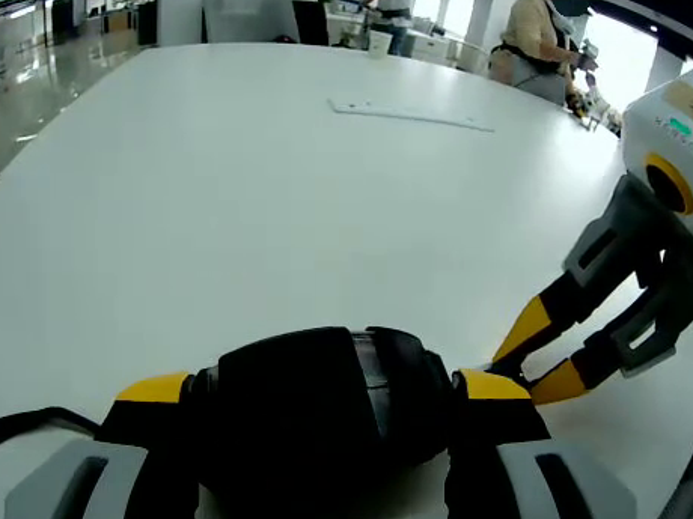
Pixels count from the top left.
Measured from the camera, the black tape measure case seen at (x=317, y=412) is 68 millimetres away.
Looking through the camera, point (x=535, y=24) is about 925 millimetres away.
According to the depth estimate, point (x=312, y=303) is 192 millimetres from the camera.
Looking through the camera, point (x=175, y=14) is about 2292 millimetres away.
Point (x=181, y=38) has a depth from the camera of 2529 millimetres.
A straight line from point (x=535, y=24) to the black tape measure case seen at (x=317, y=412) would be 1590 millimetres long.
